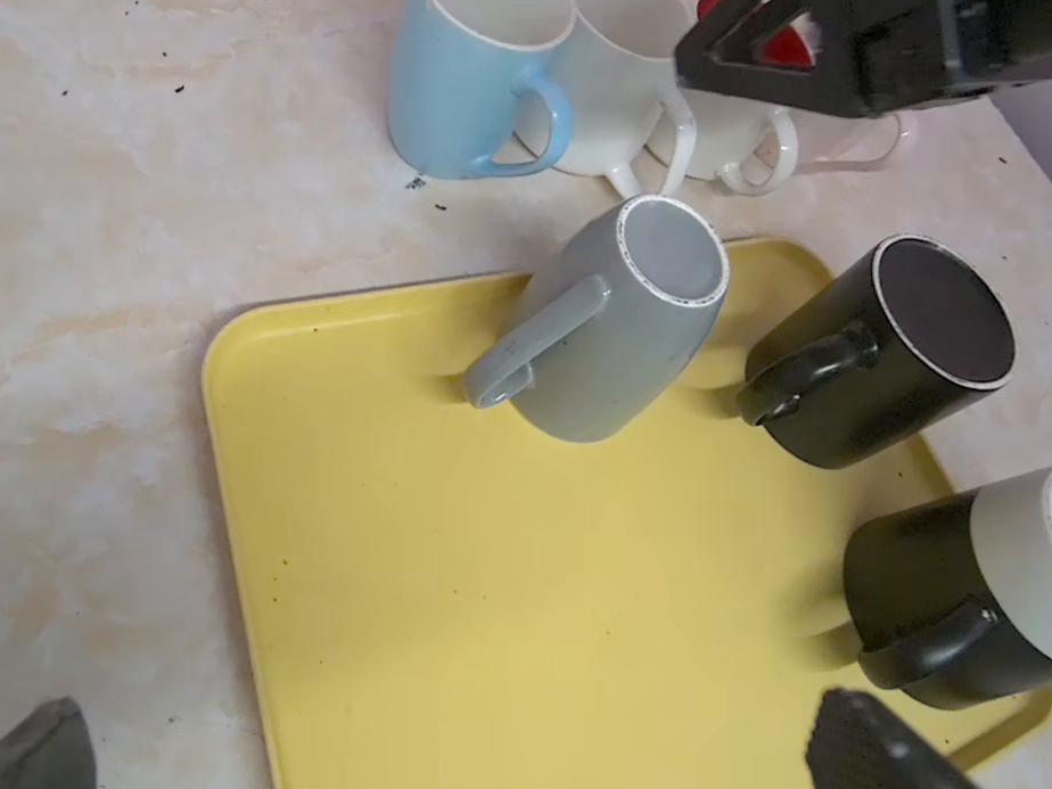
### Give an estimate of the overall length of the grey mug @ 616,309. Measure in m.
Probably 0.116 meters.

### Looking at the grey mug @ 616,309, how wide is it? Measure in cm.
7.3 centimeters or so.

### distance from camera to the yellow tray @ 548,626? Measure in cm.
The camera is 32.5 centimeters from the yellow tray @ 548,626.

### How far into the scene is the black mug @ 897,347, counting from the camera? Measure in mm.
I'd say 341 millimeters.

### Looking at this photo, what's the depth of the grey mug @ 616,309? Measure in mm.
About 306 millimeters from the camera.

